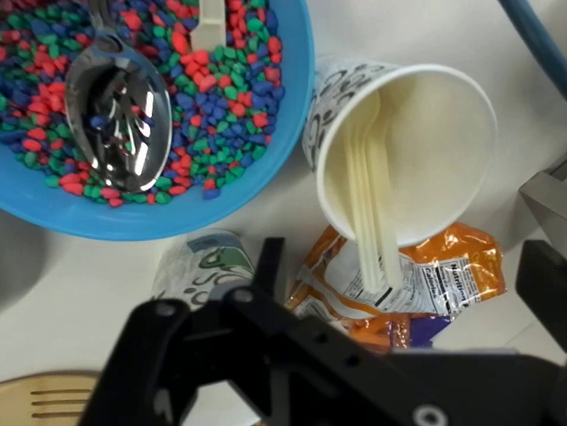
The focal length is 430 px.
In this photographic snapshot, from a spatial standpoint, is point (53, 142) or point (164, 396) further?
point (53, 142)

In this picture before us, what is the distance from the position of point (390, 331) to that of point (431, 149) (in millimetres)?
176

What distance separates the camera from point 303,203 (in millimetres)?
315

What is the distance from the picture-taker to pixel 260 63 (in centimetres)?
22.2

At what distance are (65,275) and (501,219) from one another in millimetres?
343

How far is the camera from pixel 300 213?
31.8 cm

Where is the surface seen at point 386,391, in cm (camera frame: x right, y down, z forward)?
(1.8, 3.1, 7.3)

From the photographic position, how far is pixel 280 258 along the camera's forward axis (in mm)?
147

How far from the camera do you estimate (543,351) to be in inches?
16.74

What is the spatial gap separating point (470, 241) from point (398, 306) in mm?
76

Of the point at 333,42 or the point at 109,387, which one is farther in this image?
the point at 333,42

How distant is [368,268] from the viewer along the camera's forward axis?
7.59 inches

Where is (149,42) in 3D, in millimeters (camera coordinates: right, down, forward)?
(-66, -84, 222)

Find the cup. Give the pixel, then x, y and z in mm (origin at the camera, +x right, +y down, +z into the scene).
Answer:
[447, 148], at (85, -33, 218)

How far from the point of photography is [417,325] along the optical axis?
33.9cm

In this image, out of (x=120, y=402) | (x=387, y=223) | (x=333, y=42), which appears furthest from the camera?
(x=333, y=42)

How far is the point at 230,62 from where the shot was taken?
22.2cm
